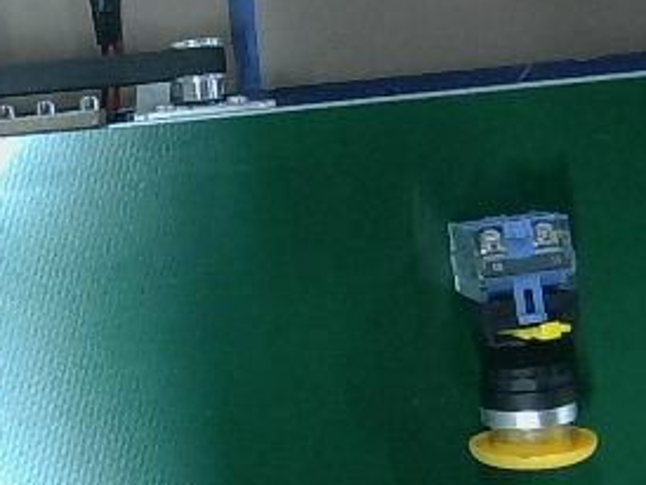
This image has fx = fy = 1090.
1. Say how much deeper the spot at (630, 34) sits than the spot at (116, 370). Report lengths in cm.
7.8
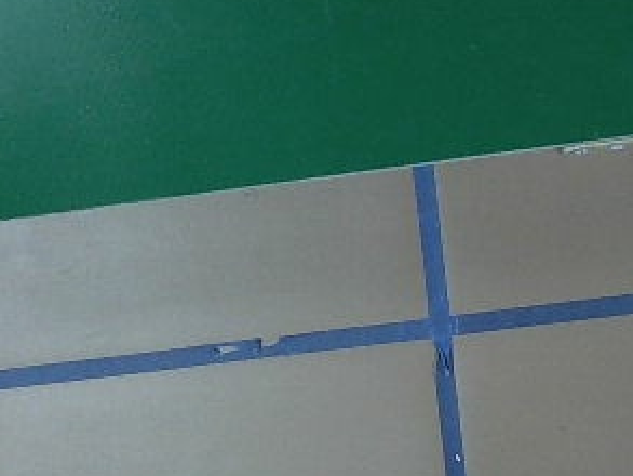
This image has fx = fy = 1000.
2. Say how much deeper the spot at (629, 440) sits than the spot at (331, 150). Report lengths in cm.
8.7
